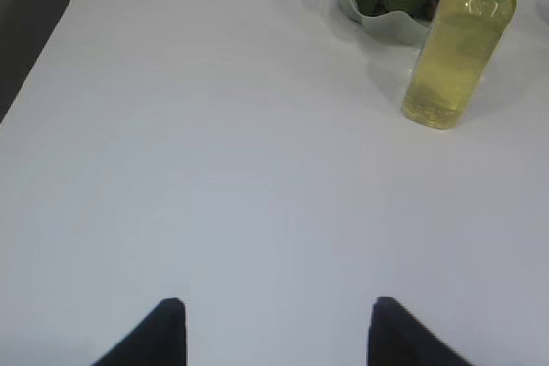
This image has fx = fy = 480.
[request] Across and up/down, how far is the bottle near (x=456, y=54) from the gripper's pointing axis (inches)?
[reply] right 6.5 inches, then up 1.7 inches
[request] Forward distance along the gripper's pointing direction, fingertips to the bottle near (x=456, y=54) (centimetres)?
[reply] around 35.9 centimetres
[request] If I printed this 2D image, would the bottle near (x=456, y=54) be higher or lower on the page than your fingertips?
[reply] higher
